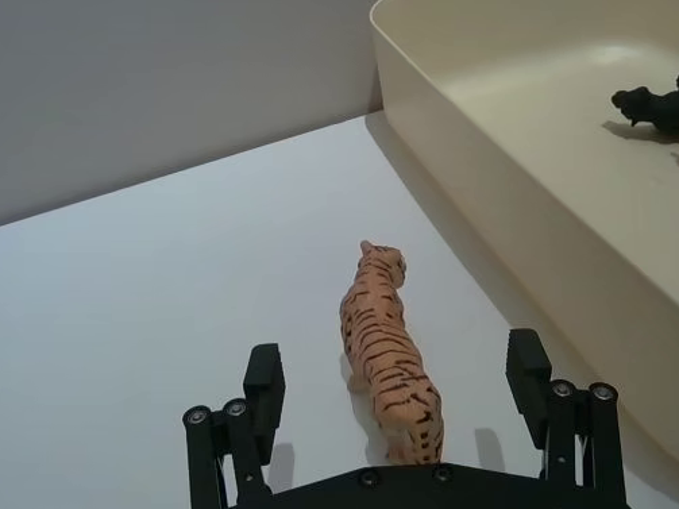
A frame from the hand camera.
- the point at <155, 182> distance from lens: 35.1 centimetres
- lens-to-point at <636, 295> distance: 16.1 centimetres
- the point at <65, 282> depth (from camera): 28.7 centimetres
